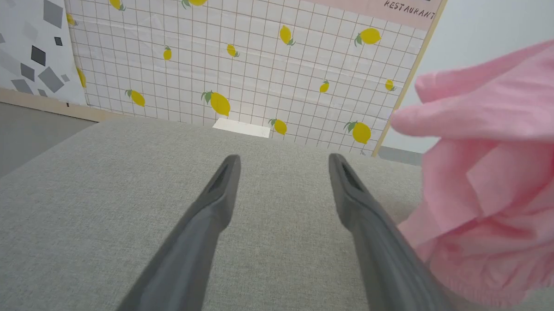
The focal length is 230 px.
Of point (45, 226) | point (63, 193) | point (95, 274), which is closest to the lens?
point (95, 274)

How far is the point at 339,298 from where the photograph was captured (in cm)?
20.1

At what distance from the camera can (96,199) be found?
24.0 cm

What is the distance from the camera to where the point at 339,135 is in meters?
0.949

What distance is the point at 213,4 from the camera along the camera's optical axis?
0.709m

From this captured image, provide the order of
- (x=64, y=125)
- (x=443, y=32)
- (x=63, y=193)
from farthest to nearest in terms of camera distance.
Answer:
(x=64, y=125) > (x=443, y=32) > (x=63, y=193)

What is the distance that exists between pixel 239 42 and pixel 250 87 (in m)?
0.164

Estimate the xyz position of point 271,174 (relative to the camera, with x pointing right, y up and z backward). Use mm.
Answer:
(-8, -26, -326)

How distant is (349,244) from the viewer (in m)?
0.249

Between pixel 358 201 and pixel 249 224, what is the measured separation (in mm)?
186

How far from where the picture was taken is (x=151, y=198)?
25.3 centimetres

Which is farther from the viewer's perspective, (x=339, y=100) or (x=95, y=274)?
(x=339, y=100)

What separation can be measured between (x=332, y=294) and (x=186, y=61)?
0.864 metres

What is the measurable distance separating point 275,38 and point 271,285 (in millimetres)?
767

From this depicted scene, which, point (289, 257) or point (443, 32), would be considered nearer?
point (289, 257)

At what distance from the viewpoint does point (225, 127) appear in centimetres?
88.2

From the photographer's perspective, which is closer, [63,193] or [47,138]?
[63,193]

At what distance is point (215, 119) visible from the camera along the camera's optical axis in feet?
3.086

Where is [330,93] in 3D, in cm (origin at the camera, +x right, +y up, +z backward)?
(20.3, 24.0, -85.5)

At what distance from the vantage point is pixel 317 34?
0.748 meters

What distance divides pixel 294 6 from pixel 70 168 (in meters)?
0.736

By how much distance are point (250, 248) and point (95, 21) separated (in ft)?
3.243

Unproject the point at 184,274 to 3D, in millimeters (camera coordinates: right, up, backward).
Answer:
(-25, -33, -62)
